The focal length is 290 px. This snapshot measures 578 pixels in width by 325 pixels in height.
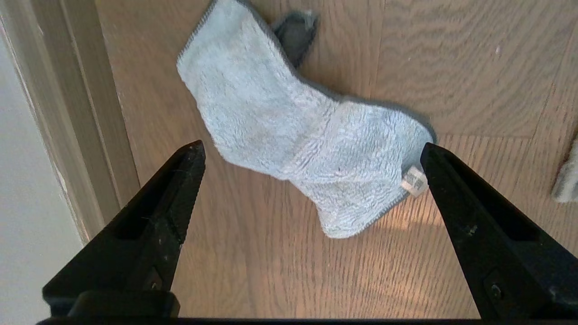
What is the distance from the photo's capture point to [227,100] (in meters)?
0.228

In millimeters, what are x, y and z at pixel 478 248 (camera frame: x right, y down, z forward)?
(52, 22, 80)

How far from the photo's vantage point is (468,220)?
0.085m

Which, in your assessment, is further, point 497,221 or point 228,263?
point 228,263

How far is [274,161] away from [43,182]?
18.0 cm

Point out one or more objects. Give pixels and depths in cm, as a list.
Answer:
- pale door frame strip (77, 113): 24.5 cm
- white tag (415, 180): 24.7 cm
- cloth (289, 113): 22.4 cm

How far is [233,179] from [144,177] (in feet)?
0.334

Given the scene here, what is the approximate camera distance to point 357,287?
1.105ft

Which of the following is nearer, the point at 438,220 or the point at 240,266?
the point at 438,220

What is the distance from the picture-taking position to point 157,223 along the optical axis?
76 millimetres

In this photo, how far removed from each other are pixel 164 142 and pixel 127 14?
11.4cm

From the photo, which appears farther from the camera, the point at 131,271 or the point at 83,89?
the point at 83,89

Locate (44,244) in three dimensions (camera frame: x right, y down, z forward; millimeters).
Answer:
(-194, 61, 236)

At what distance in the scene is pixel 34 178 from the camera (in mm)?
222

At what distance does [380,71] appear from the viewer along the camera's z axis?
0.754ft

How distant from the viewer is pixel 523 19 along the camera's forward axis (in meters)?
0.197

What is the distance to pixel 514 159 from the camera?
241mm

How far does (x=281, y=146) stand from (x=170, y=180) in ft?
0.494
